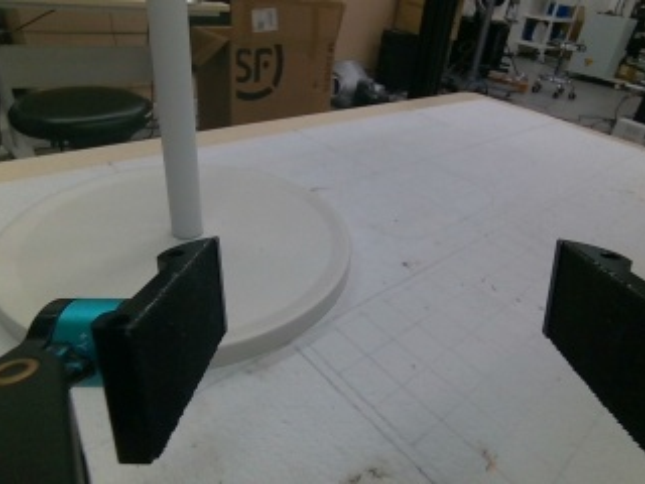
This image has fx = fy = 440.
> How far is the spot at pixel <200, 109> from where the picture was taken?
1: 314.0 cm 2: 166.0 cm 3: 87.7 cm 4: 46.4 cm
2
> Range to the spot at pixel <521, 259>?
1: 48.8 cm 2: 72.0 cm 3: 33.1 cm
3
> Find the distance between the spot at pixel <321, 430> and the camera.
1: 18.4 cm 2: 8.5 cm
1
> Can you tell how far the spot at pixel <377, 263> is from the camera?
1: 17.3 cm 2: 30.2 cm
2
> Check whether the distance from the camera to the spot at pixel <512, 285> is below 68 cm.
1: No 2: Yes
2
